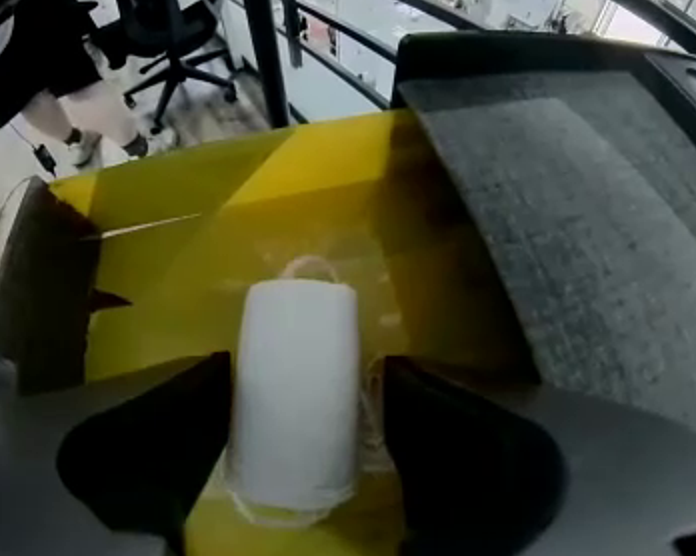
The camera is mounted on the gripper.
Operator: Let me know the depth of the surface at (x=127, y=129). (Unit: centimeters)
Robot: Estimated at 88.2 centimeters.
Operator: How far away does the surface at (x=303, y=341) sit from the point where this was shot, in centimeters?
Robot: Looks like 9.0 centimeters.
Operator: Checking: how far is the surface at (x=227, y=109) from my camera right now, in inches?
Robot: About 49.7 inches from the camera.
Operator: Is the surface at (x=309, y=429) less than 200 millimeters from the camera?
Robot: yes
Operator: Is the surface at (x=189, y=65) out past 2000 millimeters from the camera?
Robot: no
